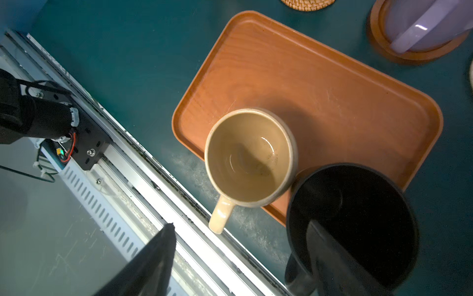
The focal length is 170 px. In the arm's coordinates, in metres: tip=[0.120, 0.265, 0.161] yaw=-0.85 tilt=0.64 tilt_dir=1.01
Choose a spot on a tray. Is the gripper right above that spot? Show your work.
Tray: at (355, 116)
Where the gripper would land: (250, 205)
Gap right in the picture ~ 0.131 m
Gap up in the picture ~ 0.091 m
Picture right, in the arm's axes = (cos(yaw), sin(yaw)) = (cos(-0.85), sin(-0.85)) = (0.660, -0.751)
Picture up, in the arm's axes = (-sin(yaw), cos(yaw)) = (0.751, 0.660)
Move = gap right * picture right + gap up * picture up = 0.131 * (0.660, -0.751) + 0.091 * (0.751, 0.660) = (0.155, -0.038) m
Goal = tip + move = (0.120, 0.265) + (0.155, -0.038) = (0.275, 0.227) m
Length of the move = sqrt(0.155**2 + (-0.038)**2) = 0.160 m
Lined up (within 0.02 m)? 0.160 >= 0.02, so no
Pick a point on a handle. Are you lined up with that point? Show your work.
Handle: at (224, 208)
Where the gripper would land: (250, 205)
Gap right in the picture ~ -0.027 m
Gap up in the picture ~ -0.005 m
Picture right, in the arm's axes = (cos(yaw), sin(yaw)) = (cos(-0.85), sin(-0.85)) = (0.660, -0.751)
Picture up, in the arm's axes = (-sin(yaw), cos(yaw)) = (0.751, 0.660)
Move = gap right * picture right + gap up * picture up = -0.027 * (0.660, -0.751) + (-0.005) * (0.751, 0.660) = (-0.022, 0.017) m
Goal = tip + move = (0.120, 0.265) + (-0.022, 0.017) = (0.098, 0.282) m
Length of the move = sqrt((-0.022)**2 + 0.017**2) = 0.028 m
Lined up (within 0.02 m)? 0.028 >= 0.02, so no
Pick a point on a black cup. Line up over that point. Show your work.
Black cup: at (345, 195)
Where the gripper would land: (250, 205)
Gap right in the picture ~ 0.103 m
Gap up in the picture ~ 0.000 m
Picture right, in the arm's axes = (cos(yaw), sin(yaw)) = (cos(-0.85), sin(-0.85)) = (0.660, -0.751)
Picture up, in the arm's axes = (-sin(yaw), cos(yaw)) = (0.751, 0.660)
Move = gap right * picture right + gap up * picture up = 0.103 * (0.660, -0.751) + 0.000 * (0.751, 0.660) = (0.068, -0.077) m
Goal = tip + move = (0.120, 0.265) + (0.068, -0.077) = (0.188, 0.188) m
Length of the move = sqrt(0.068**2 + (-0.077)**2) = 0.103 m
Lined up already (within 0.02 m)? 0.103 >= 0.02, so no
